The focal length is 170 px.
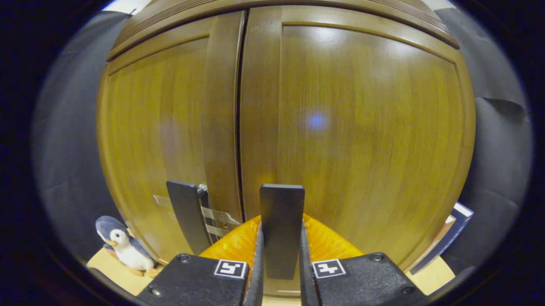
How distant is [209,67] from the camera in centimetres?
11.9

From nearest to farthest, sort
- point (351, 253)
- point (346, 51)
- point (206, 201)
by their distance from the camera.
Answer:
point (351, 253) < point (346, 51) < point (206, 201)

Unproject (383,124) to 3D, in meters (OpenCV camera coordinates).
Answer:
(0.086, -0.025, 0.108)

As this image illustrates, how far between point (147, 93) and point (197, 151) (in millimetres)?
102

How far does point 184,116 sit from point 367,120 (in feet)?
0.51

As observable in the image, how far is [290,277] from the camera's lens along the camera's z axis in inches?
4.96

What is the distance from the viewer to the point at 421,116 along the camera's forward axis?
3.86 inches

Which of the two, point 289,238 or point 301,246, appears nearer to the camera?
point 301,246

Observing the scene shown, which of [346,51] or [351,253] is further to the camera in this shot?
[346,51]

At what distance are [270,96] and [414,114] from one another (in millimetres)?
122

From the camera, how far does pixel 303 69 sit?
0.11 m

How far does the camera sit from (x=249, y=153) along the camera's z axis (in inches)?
5.13

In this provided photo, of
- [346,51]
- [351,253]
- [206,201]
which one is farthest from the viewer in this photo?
[206,201]

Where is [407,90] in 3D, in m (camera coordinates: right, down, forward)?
(0.112, -0.060, 0.097)

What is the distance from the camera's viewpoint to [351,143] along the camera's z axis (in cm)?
11.7

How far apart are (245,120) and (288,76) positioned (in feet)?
0.16

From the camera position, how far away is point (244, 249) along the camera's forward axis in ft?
0.28

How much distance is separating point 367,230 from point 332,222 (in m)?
0.04

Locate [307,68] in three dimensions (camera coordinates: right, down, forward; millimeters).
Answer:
(26, -72, 109)

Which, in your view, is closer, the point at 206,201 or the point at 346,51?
the point at 346,51

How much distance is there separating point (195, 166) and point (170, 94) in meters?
0.08

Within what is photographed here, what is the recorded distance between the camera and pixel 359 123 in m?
0.11

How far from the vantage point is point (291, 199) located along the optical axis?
4.20 inches
